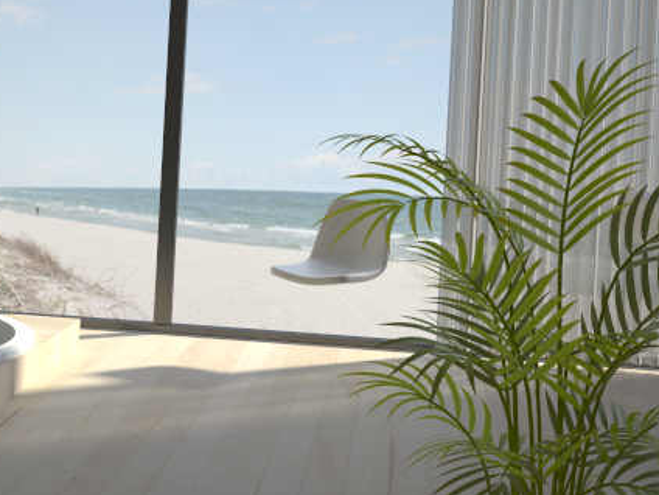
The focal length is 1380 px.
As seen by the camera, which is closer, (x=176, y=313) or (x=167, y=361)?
(x=167, y=361)

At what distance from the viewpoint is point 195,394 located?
16.4 ft

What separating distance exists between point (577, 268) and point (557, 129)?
384 cm

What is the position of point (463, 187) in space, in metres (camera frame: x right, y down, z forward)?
(0.25, -0.11, 2.57)

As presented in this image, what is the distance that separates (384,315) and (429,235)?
109cm

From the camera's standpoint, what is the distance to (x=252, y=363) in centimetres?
568

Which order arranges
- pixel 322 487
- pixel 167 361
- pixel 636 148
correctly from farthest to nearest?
1. pixel 636 148
2. pixel 167 361
3. pixel 322 487

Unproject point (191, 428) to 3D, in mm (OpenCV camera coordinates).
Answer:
(-444, 578, 4488)

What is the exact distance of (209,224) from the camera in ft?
54.1

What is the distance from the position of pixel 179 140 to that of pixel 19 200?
10180 mm

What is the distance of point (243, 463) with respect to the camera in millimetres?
4109

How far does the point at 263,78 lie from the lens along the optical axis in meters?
16.3

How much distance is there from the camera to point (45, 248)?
52.9 ft

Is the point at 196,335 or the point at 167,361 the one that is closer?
the point at 167,361

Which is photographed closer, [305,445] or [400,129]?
[305,445]

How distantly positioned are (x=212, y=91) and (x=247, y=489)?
12790mm

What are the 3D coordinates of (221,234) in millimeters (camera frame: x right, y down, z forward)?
(-1295, -159, 16510)

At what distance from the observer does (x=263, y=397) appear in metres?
5.04

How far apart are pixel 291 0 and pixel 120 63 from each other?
2174 mm

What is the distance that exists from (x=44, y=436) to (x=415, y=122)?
40.7 ft

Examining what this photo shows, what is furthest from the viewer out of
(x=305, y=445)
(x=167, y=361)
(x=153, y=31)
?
(x=153, y=31)

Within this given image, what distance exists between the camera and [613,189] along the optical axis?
5.98 m

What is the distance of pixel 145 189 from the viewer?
16.3 meters
